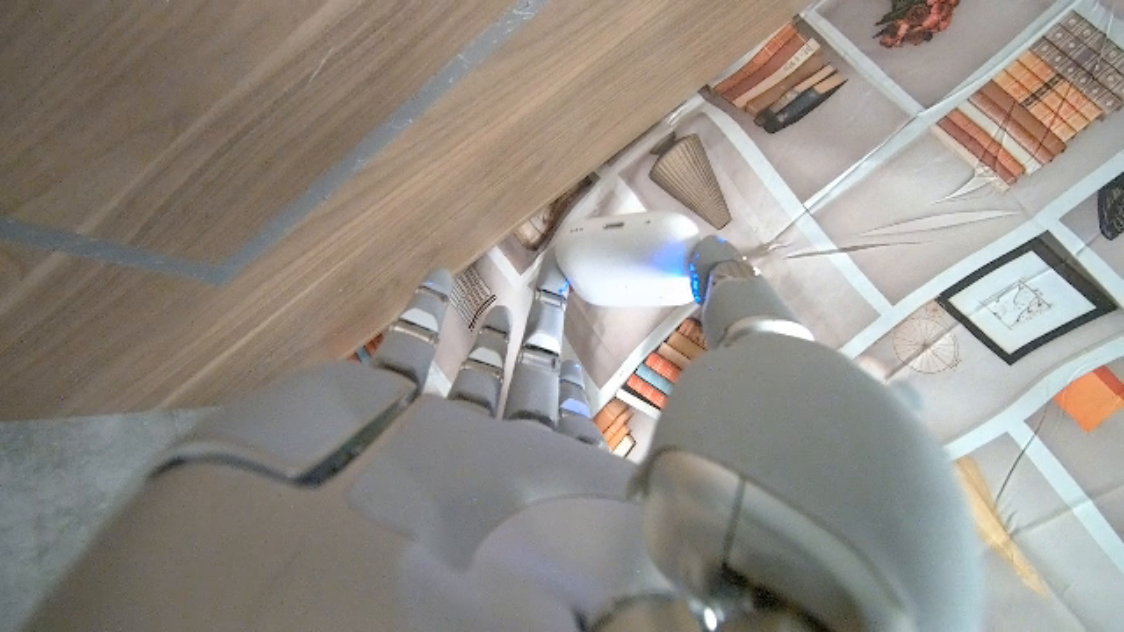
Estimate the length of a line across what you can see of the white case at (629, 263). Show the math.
Real size: about 3.5 cm
Edge pixels: (629, 213), (629, 308)
Size in pixels = 308 - 213 = 95 px
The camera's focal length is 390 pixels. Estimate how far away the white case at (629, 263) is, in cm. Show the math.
Depth = focal length * real size / size in pixels = 390 * 3.5 / 95 = 14.4 cm
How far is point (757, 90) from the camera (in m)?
0.51
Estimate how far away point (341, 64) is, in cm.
26.2
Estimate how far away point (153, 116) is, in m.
0.23
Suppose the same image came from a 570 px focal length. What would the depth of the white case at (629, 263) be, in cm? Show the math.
Depth = focal length * real size / size in pixels = 570 * 3.5 / 95 = 21.0 cm
